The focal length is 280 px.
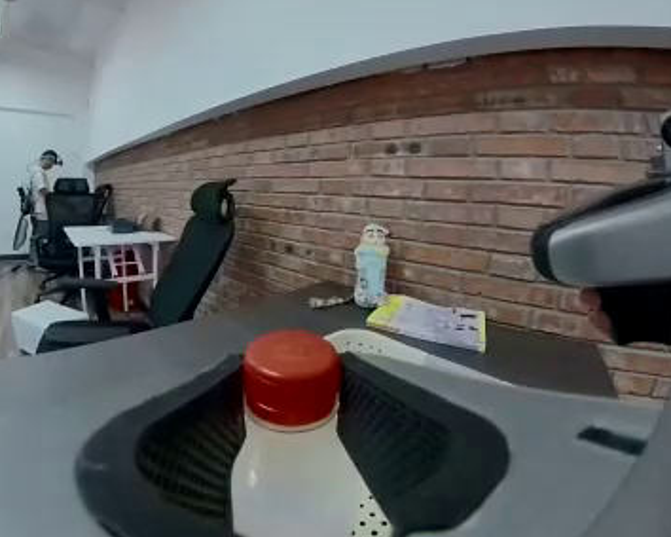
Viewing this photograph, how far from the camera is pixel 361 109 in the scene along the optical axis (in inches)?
32.63

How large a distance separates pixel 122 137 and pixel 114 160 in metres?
0.804

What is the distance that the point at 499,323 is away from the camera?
722mm

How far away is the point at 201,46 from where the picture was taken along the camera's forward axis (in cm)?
104.5

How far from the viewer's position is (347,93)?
840 mm

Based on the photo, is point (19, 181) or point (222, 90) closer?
point (222, 90)

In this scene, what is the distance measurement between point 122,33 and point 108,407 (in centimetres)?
352.9

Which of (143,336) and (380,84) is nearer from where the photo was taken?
(143,336)

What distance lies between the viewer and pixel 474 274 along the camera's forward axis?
29.33 inches

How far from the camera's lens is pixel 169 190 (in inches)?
64.21

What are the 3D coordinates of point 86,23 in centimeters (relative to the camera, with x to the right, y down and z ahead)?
(-293.7, -287.1, 184.1)

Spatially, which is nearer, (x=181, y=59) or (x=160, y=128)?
(x=181, y=59)

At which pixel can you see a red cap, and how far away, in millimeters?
(292,380), 89 millimeters

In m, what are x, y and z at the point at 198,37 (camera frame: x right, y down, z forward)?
(-0.678, -1.179, 1.058)

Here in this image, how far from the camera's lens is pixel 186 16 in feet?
3.620

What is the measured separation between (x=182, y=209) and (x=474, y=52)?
162.1 centimetres

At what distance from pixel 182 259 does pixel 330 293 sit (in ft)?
2.095

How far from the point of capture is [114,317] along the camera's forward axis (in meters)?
1.963

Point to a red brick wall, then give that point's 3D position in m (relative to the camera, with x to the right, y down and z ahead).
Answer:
[474, 143], at (0.372, -0.310, 0.678)
